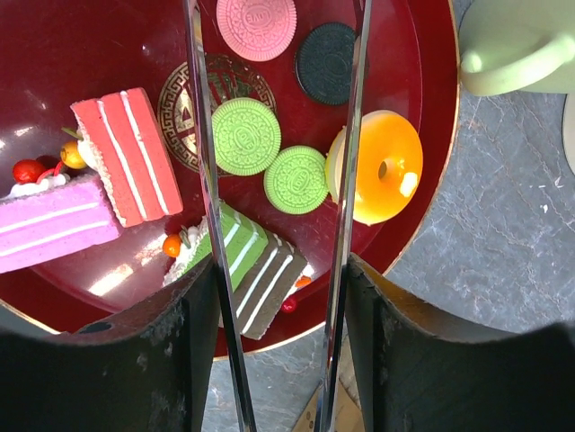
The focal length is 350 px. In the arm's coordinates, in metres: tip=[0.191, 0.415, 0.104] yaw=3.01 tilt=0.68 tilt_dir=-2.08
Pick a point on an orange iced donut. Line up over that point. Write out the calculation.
Orange iced donut: pixel (390, 159)
Going straight down, the gripper lands at: (248, 219)
Offset right in the picture ≈ 0.086 m
Offset up in the picture ≈ 0.034 m
Picture right, in the arm's axes = (cos(yaw), sin(yaw)) = (cos(3.01), sin(3.01)) = (-0.991, 0.131)
Picture up, in the arm's axes = (-sin(yaw), cos(yaw)) = (-0.131, -0.991)
Move = offset right × picture right + offset up × picture up = 0.086 × (-0.991, 0.131) + 0.034 × (-0.131, -0.991) = (-0.090, -0.022) m
Target = tip + move = (0.191, 0.415) + (-0.090, -0.022) = (0.101, 0.393) m
Distance to move = √((-0.090)² + (-0.022)²) = 0.093 m
Already lined up (within 0.02 m)? 0.093 ≥ 0.02, so no
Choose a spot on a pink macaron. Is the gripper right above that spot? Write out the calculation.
Pink macaron: pixel (256, 27)
Going straight down, the gripper lands at: (248, 219)
Offset right in the picture ≈ 0.009 m
Offset up in the picture ≈ 0.107 m
Picture right, in the arm's axes = (cos(yaw), sin(yaw)) = (cos(3.01), sin(3.01)) = (-0.991, 0.131)
Picture up, in the arm's axes = (-sin(yaw), cos(yaw)) = (-0.131, -0.991)
Move = offset right × picture right + offset up × picture up = 0.009 × (-0.991, 0.131) + 0.107 × (-0.131, -0.991) = (-0.023, -0.105) m
Target = tip + move = (0.191, 0.415) + (-0.023, -0.105) = (0.168, 0.310) m
Distance to move = √((-0.023)² + (-0.105)²) = 0.107 m
Lined up (within 0.02 m)? 0.107 ≥ 0.02, so no
